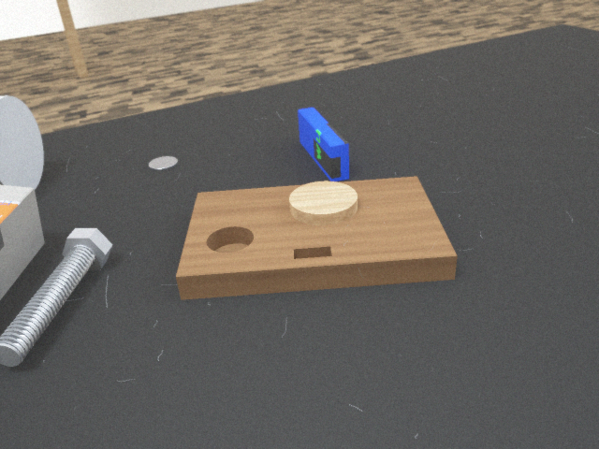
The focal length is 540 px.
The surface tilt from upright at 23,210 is 9 degrees.
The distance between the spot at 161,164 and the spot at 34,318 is 16.2 cm.
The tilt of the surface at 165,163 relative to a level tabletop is 2 degrees.
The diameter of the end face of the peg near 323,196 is 3.3 cm.
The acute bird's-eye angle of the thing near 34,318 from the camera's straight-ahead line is 8 degrees.
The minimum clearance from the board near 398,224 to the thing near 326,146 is 2.4 cm.
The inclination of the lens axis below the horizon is 32 degrees.
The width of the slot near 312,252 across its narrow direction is 0.7 cm.
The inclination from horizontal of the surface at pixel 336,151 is 89 degrees.
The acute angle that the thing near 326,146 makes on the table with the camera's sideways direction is 73 degrees.
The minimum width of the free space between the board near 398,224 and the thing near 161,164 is 6.6 cm.
